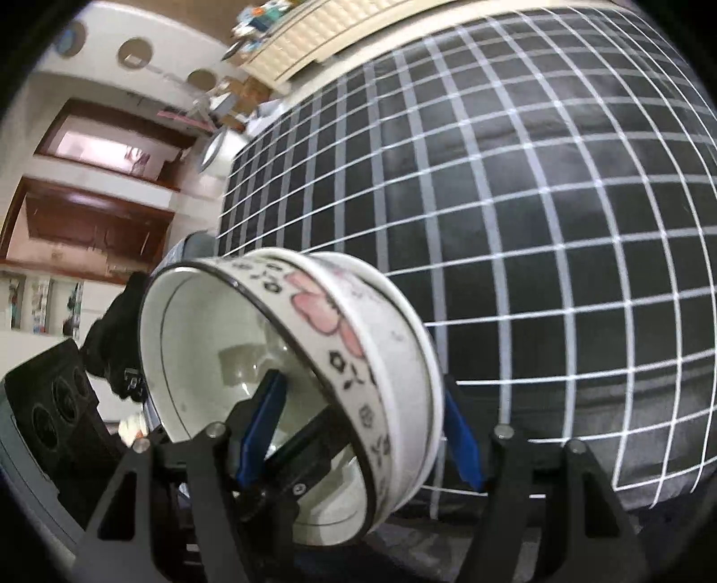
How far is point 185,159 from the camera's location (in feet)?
8.279

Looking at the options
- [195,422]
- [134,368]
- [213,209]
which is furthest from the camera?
[213,209]

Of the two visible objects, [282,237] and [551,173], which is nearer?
[551,173]

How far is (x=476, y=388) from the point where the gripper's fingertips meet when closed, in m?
0.105

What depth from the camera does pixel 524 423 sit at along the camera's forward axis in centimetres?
15.6

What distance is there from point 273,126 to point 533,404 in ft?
1.807

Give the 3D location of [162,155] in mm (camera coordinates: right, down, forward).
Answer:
(-2745, -2081, 2684)

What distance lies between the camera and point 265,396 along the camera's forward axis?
90mm

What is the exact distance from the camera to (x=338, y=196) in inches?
11.33

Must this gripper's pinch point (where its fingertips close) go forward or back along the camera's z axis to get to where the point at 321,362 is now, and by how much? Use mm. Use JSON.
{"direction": "back", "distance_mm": 71}

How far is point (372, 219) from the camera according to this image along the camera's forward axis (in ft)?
0.841

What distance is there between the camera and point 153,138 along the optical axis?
216.7cm

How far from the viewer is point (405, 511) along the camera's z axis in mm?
195

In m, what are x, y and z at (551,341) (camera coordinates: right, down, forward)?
(0.134, 0.026, 0.155)

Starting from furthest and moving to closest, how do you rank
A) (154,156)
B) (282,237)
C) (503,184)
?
(154,156)
(282,237)
(503,184)

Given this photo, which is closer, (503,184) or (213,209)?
(503,184)

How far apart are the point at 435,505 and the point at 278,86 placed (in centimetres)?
186.1

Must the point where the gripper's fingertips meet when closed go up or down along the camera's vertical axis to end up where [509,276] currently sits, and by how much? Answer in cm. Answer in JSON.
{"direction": "up", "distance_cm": 5.7}

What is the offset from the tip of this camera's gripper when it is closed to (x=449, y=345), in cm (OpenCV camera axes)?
(6.9, -0.5, 7.1)

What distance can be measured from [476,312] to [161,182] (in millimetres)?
3224

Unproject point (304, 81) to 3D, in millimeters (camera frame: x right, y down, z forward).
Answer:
(-317, -1293, 1178)

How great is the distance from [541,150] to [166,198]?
3.150 metres

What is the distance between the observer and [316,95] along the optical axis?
1.155ft

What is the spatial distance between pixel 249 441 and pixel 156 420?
3.011ft

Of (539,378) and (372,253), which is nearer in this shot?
(539,378)

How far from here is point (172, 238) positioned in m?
2.157

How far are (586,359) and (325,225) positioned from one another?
27.9 centimetres
